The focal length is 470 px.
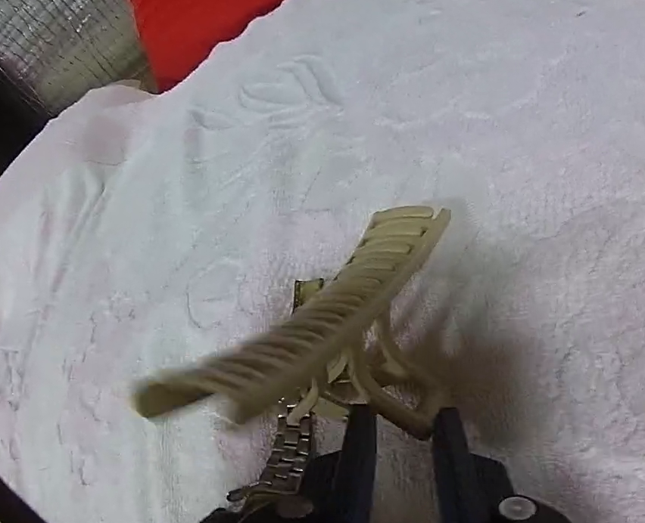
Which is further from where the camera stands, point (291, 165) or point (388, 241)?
point (291, 165)

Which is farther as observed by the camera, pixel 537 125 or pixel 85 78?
pixel 85 78

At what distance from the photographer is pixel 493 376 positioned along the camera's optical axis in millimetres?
135

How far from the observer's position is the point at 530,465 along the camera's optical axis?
0.373 ft

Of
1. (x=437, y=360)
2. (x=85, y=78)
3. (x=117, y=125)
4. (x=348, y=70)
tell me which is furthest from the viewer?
(x=85, y=78)

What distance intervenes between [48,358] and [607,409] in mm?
376

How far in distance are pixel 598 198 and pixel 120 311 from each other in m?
0.27

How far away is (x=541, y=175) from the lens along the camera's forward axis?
0.542 feet

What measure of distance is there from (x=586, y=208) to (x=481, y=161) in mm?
51

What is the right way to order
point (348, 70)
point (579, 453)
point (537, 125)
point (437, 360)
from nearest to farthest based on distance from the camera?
point (579, 453) < point (437, 360) < point (537, 125) < point (348, 70)

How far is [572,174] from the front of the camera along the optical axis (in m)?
0.16

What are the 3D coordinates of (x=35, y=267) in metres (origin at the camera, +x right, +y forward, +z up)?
(-0.344, 0.480, 0.000)

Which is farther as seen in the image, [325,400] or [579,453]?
[325,400]

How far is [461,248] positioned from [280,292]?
8.1 cm

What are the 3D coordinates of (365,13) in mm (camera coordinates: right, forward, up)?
(27, 342, 204)

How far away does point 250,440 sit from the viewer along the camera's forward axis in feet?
0.56

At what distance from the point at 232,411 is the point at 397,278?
7.4cm

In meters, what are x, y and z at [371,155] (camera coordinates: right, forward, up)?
(0.023, 0.223, 0.052)

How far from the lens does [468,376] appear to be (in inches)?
5.48

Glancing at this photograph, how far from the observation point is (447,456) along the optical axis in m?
0.09

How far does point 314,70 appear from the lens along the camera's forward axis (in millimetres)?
316

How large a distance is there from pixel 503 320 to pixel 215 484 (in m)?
0.13

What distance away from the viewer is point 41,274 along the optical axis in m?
0.45
